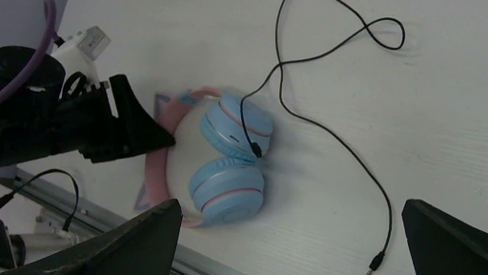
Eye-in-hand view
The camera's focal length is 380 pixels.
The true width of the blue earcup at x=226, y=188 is 7.9cm.
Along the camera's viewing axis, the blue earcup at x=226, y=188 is 38.5cm out.
